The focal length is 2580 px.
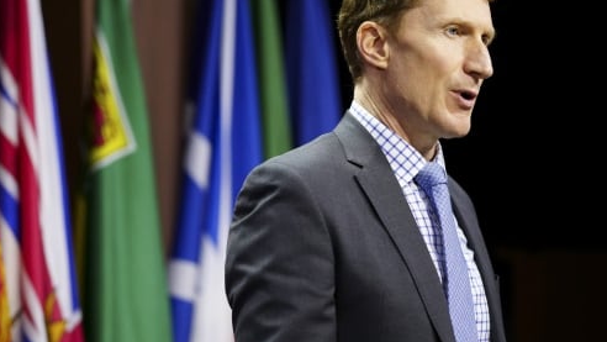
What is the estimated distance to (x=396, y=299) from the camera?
12.5 ft

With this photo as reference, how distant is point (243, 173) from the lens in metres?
8.12

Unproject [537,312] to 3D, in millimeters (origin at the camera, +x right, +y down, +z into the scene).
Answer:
(1044, 634, 11565)

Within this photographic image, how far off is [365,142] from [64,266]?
3048mm

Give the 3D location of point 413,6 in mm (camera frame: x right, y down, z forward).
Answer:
(180, -267, 4211)

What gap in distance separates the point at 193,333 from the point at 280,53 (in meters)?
1.16

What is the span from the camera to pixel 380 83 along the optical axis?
4.26m

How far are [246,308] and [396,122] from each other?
556 millimetres

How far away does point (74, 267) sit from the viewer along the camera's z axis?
7.24 m

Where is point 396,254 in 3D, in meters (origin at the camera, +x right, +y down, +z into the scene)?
(0.14, 0.13, 3.90)

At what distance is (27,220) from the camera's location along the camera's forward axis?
22.9 ft

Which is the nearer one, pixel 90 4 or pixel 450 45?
pixel 450 45

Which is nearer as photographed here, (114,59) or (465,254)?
(465,254)

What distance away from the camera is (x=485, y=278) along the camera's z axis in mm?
4344

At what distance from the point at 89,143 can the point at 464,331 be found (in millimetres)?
3697

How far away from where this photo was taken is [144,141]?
7.62 metres

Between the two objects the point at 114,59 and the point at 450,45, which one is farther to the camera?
the point at 114,59

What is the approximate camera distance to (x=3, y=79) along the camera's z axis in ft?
23.4

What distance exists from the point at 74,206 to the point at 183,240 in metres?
0.40

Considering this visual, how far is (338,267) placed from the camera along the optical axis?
3845 mm

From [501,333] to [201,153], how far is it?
12.7 ft
